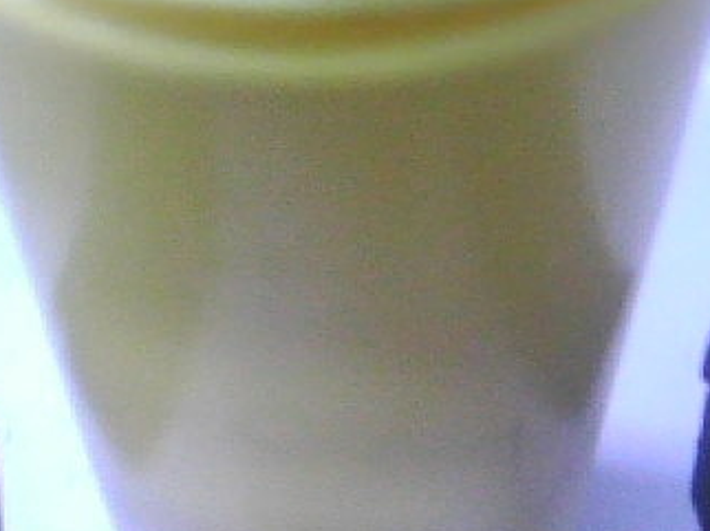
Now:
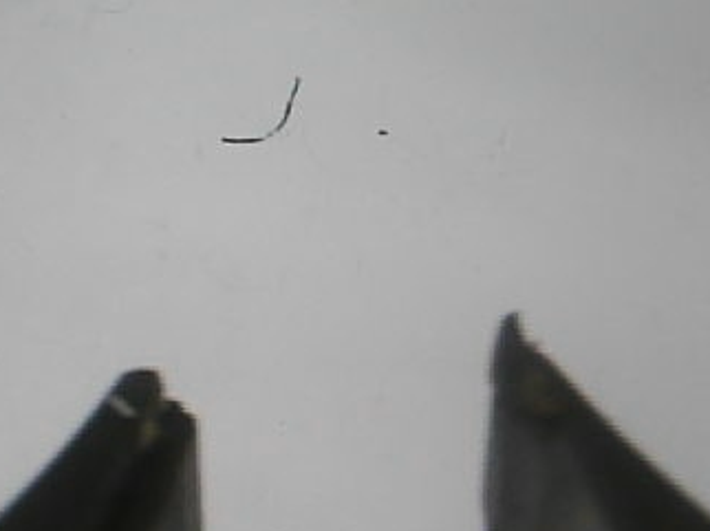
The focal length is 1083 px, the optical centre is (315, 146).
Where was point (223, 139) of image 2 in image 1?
out of view
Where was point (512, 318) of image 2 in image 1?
out of view
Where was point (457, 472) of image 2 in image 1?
out of view
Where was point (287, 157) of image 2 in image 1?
out of view
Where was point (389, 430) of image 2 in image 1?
out of view
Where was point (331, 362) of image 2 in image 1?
out of view
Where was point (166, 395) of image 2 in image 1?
on the gripper
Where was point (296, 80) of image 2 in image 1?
out of view
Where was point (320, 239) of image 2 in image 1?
out of view
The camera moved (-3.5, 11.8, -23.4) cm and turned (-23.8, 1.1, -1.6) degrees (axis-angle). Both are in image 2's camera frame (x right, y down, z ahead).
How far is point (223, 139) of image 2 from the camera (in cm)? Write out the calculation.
Match in image 1: out of view, so can't triangulate
Depth: about 37.8 cm
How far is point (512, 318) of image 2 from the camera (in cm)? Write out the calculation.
Match in image 1: out of view, so can't triangulate
Depth: about 35.2 cm
